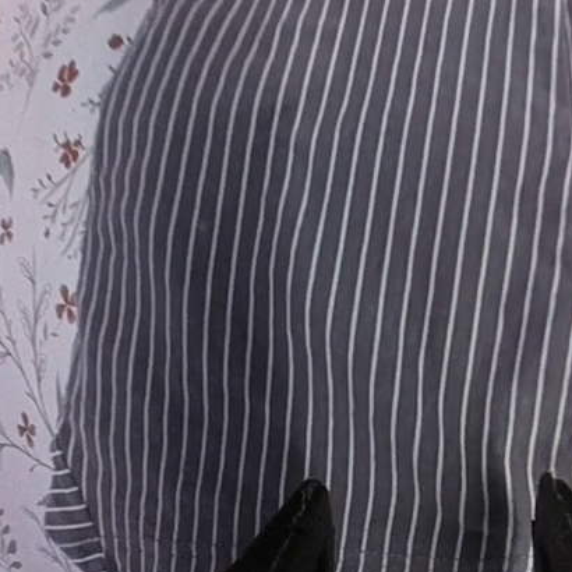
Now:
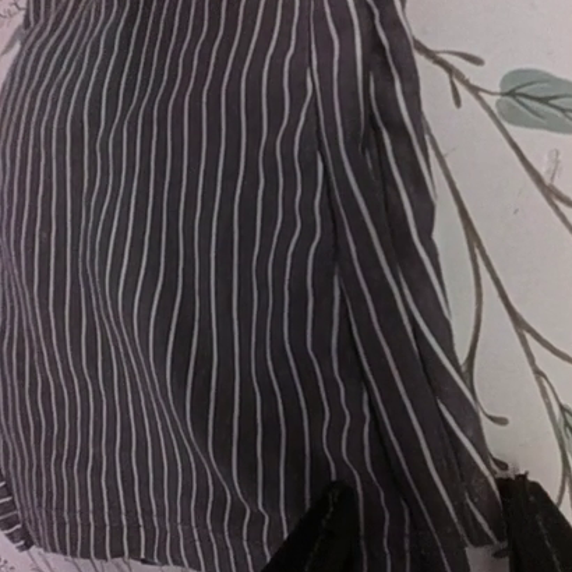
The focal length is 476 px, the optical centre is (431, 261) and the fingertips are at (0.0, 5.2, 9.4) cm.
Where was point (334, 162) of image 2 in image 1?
out of view
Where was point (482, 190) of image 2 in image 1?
out of view
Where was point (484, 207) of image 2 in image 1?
out of view
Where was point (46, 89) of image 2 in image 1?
[216, 62]
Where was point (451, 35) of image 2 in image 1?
out of view
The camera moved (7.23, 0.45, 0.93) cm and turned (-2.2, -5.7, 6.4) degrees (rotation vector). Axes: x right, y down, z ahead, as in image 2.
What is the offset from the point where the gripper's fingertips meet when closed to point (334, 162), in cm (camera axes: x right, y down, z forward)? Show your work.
Match in image 1: out of view, so can't triangulate
Depth by eye ≈ 10.5 cm
Right of the camera = (x − centre x) × depth / focal length = (334 − 431) × 10.5 / 476 = -2.1 cm
Down from the camera = (y − centre y) × depth / focal length = (162 − 261) × 10.5 / 476 = -2.2 cm
Offset = (right, down, depth) − fingertips = (-2.1, -2.2, 10.5) − (0.0, 5.2, 9.4) = (-2.1, -7.4, 1.1) cm
Would the fingertips close on that exact spot? no
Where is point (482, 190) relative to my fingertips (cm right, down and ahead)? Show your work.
Match in image 1: out of view, so can't triangulate
Depth by eye ≈ 10.4 cm
Right of the camera = (x − centre x) × depth / focal length = (482 − 431) × 10.4 / 476 = 1.1 cm
Down from the camera = (y − centre y) × depth / focal length = (190 − 261) × 10.4 / 476 = -1.6 cm
Offset = (right, down, depth) − fingertips = (1.1, -1.6, 10.4) − (0.0, 5.2, 9.4) = (1.1, -6.8, 1.0) cm
Would the fingertips close on that exact spot? no
